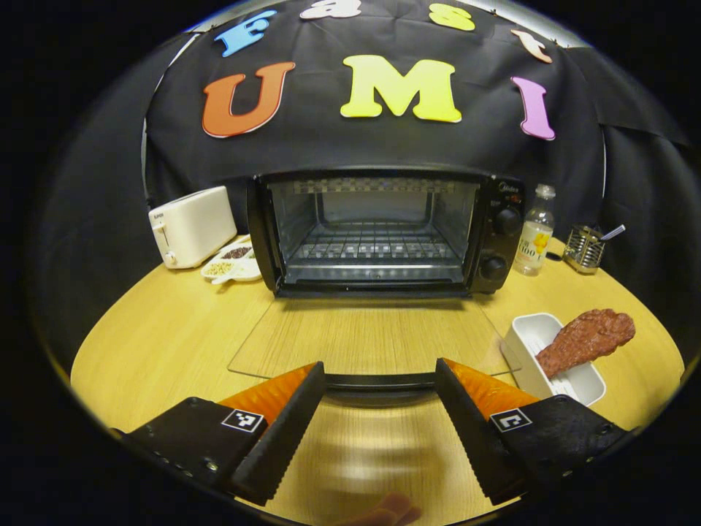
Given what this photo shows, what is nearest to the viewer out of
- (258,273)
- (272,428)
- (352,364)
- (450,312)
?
(272,428)

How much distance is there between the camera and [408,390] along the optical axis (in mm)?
161

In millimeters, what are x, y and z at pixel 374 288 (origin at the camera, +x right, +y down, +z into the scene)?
(31, 38, 297)

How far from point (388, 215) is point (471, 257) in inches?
9.68

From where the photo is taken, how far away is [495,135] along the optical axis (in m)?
0.46

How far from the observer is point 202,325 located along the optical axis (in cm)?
27.5

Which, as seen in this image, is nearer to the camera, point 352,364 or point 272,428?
point 272,428

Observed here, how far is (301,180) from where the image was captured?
23.0cm

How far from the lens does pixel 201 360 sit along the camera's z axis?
217mm

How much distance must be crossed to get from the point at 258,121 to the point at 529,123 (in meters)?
0.77

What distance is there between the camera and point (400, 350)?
230 millimetres

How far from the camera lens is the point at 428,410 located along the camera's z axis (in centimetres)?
16.0

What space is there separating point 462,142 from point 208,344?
2.321ft

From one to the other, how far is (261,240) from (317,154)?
37.1 centimetres

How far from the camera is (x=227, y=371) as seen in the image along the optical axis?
0.21 meters

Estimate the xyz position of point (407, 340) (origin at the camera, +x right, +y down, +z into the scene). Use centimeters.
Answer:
(6.1, 9.9, 24.2)

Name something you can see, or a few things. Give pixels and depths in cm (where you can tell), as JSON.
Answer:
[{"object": "door handle", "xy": [380, 381]}, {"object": "table", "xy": [159, 336]}, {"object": "electric oven", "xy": [385, 230], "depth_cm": 43.7}, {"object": "white tray", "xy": [529, 343]}]

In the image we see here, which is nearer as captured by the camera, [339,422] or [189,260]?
[339,422]
